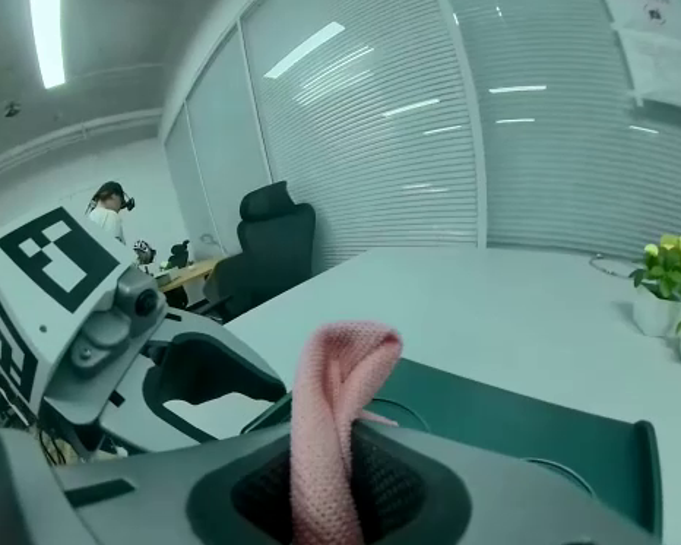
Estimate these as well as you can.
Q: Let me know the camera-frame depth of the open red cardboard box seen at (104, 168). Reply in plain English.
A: The camera can't see the open red cardboard box from here.
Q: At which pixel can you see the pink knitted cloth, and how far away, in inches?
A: (335, 408), 3.4in
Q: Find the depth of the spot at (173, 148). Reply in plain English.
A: The estimated depth of the spot at (173, 148) from the camera is 82.6in.
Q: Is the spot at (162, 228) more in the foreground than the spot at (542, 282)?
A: Nope.
